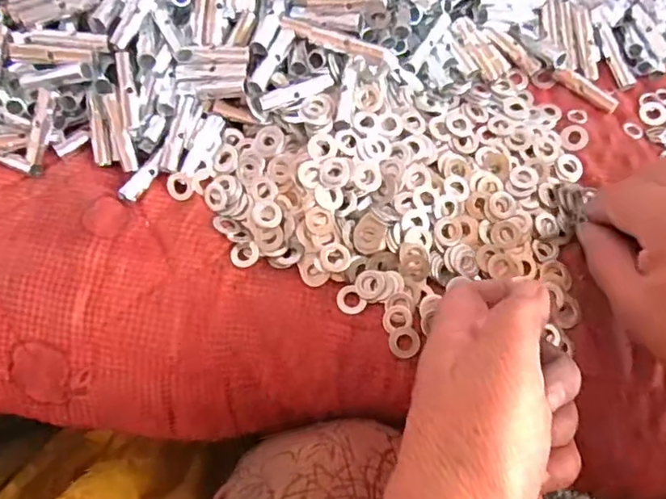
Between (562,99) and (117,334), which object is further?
(562,99)

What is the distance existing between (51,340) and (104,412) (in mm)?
47

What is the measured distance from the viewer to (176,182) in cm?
32.2

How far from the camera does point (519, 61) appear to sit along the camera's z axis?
0.36 meters

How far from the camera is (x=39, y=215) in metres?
0.32

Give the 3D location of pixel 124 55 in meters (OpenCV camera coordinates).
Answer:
(-0.114, -0.107, 0.318)

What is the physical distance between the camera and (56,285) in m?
0.30

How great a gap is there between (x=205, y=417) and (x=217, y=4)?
0.744 ft

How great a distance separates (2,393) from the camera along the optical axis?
0.31m

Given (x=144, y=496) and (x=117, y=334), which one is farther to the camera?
(x=144, y=496)

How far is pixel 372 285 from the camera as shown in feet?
0.99

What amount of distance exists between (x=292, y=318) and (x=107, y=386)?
10.2 centimetres

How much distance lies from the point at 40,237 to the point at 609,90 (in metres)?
0.34

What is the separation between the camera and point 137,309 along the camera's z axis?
0.980ft

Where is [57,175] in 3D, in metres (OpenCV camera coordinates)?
(-0.156, -0.042, 0.330)

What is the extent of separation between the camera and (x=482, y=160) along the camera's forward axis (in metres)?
0.33

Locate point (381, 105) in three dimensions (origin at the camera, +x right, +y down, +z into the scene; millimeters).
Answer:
(28, -83, 331)

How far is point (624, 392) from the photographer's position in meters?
0.29

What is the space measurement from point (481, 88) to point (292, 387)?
214mm

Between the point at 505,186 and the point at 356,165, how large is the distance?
8.6cm

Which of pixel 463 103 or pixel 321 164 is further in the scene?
pixel 463 103
